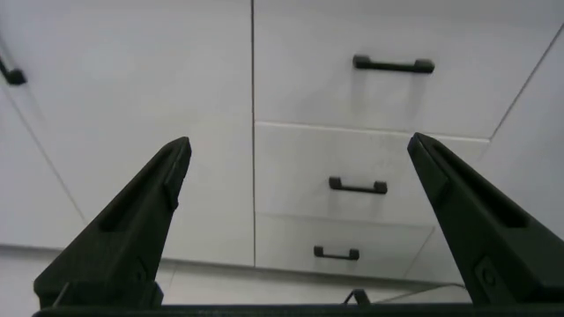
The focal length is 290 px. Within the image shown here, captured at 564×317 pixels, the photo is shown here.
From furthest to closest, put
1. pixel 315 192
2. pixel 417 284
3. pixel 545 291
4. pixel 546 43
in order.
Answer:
pixel 417 284
pixel 315 192
pixel 546 43
pixel 545 291

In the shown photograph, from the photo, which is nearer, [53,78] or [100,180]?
[53,78]

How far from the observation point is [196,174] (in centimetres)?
51.6

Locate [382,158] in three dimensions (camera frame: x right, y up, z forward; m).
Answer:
(0.169, 0.011, 0.470)

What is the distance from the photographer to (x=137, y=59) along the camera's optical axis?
1.230 feet

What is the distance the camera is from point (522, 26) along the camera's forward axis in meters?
0.32

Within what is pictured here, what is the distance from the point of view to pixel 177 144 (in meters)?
0.12

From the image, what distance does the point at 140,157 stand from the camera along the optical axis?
0.49 metres

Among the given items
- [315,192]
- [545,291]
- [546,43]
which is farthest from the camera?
[315,192]

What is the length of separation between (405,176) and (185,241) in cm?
49.1

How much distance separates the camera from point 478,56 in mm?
353

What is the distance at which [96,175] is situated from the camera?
20.87 inches

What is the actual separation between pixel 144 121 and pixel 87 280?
1.404 feet

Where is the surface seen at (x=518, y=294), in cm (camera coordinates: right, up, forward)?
(5.8, -3.2, 6.9)

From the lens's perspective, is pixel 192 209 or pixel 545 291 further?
pixel 192 209

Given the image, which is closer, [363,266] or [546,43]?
[546,43]

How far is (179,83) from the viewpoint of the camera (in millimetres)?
399

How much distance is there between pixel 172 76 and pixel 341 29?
0.23m

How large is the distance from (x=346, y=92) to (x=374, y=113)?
0.177 feet

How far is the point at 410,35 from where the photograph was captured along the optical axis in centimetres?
34.2

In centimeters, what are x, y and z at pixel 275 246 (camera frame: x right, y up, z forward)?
(-1.1, -18.8, 65.5)

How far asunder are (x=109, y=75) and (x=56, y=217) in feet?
1.37

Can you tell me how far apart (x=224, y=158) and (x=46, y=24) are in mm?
289
